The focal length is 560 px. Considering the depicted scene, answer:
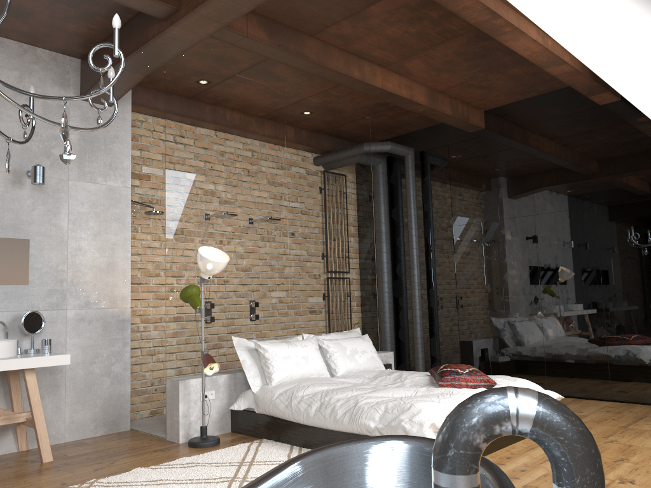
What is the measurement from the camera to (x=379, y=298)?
24.8ft

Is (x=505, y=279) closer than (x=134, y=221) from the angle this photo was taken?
No

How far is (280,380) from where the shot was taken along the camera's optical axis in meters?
4.78

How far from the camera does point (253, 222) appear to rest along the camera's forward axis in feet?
18.2

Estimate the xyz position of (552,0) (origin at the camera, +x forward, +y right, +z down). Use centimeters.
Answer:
(114, 46, -49)

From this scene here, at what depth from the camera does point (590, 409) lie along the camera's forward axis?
17.5ft

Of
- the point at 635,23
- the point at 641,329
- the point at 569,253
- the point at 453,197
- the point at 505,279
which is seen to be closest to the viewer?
the point at 635,23

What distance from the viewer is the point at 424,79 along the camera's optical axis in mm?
5856

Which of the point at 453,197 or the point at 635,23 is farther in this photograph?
the point at 453,197

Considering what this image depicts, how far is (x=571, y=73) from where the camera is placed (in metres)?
5.07

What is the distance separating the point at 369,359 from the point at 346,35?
3050mm

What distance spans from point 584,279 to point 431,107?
2452mm

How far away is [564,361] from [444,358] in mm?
1511

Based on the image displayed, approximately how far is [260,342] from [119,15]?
2.88m

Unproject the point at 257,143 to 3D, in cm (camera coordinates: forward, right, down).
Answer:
(568, -69, -101)

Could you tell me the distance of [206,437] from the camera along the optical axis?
451 cm

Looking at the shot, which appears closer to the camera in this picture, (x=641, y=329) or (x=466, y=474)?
(x=466, y=474)

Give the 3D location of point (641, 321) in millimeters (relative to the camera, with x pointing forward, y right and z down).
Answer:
(5568, 3124, 763)

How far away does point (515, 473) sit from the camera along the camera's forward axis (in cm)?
348

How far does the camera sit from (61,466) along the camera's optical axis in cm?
397

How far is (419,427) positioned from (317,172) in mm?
3458

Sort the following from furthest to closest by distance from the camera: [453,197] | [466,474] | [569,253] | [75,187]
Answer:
1. [453,197]
2. [569,253]
3. [75,187]
4. [466,474]

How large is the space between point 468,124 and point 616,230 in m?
2.04
